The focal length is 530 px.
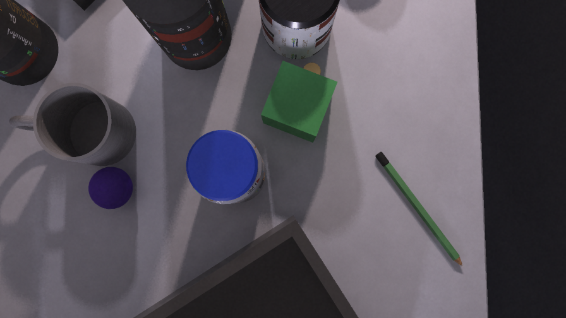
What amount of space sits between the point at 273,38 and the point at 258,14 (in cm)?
6.9

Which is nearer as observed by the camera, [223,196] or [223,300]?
[223,196]

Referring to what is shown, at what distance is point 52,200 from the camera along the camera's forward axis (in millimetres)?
558

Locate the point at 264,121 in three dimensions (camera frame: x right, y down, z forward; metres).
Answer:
(-0.018, -0.038, 0.543)

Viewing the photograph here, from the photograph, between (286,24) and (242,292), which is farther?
(242,292)

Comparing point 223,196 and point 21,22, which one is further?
point 21,22

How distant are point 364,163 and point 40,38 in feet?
1.153

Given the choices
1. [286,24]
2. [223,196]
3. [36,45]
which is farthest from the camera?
[36,45]

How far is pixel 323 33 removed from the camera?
1.652ft

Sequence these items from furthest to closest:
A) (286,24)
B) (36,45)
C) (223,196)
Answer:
1. (36,45)
2. (286,24)
3. (223,196)

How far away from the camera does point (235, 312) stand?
1.791 ft

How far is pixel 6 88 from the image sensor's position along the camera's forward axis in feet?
1.860

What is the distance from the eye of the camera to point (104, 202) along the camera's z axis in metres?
0.520

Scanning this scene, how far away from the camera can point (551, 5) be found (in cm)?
86.4

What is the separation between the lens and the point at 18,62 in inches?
20.03

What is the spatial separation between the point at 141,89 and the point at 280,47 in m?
0.157

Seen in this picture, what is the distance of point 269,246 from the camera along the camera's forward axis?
43.5cm

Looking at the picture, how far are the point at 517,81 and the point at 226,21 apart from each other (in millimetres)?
686

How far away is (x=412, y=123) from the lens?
0.563m

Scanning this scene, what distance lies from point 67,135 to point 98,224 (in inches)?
3.85

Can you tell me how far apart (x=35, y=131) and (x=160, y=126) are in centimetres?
12.5

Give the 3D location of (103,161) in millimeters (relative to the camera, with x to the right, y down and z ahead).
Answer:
(-178, 2, 526)

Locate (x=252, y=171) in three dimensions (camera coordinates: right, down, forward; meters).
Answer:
(-0.023, 0.010, 0.414)
